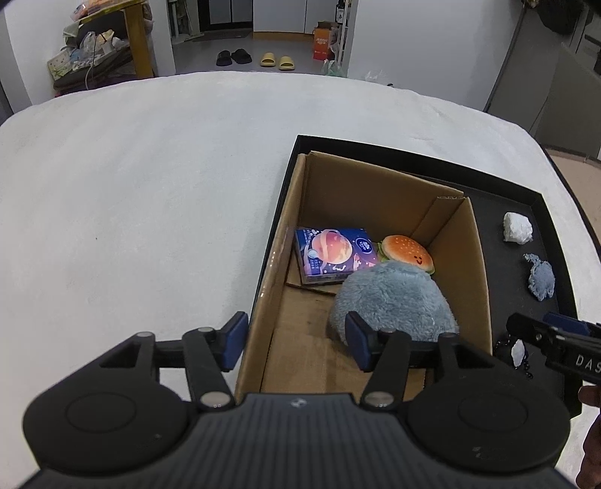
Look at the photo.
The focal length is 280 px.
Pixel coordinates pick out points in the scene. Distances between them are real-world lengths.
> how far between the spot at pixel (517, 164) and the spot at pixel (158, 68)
176.2 cm
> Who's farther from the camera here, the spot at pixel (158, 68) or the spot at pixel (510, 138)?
the spot at pixel (158, 68)
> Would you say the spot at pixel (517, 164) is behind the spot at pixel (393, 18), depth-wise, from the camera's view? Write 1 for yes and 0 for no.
0
